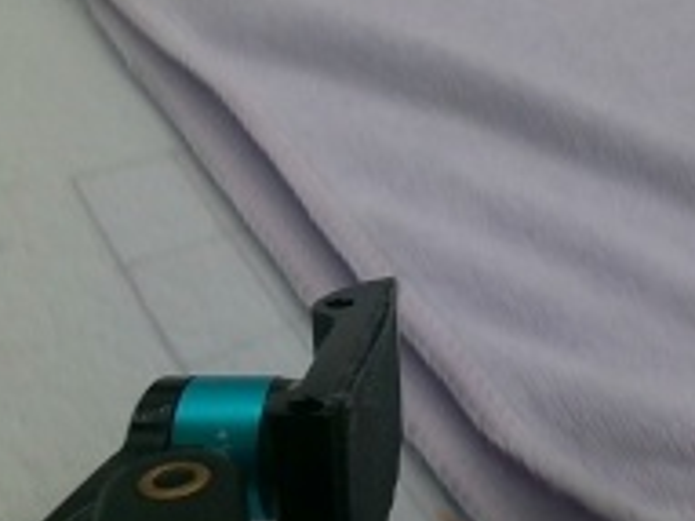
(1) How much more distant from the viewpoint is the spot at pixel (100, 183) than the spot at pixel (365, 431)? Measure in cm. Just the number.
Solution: 8.2
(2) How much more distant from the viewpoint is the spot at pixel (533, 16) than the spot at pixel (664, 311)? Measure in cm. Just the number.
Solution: 7.0
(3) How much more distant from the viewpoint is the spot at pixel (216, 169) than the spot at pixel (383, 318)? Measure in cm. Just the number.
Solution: 7.5
